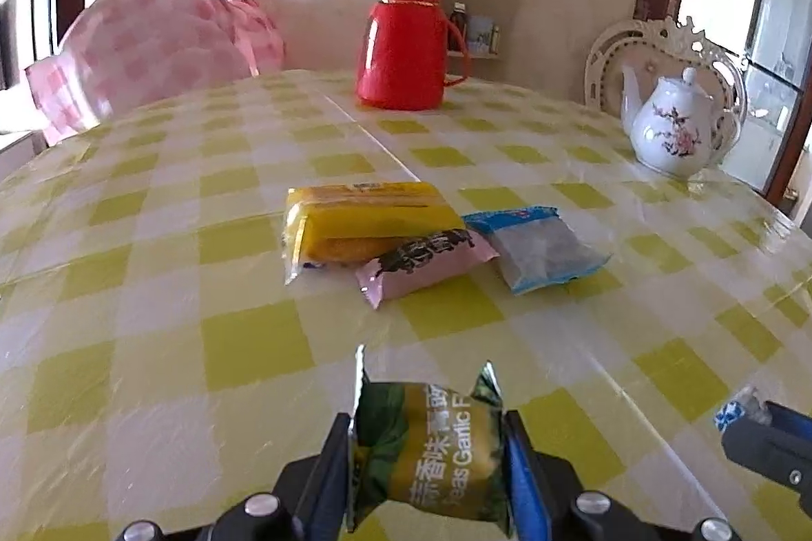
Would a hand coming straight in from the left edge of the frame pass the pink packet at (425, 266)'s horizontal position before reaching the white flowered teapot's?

yes

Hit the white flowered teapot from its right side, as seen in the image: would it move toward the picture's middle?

yes

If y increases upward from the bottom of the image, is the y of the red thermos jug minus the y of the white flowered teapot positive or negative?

positive

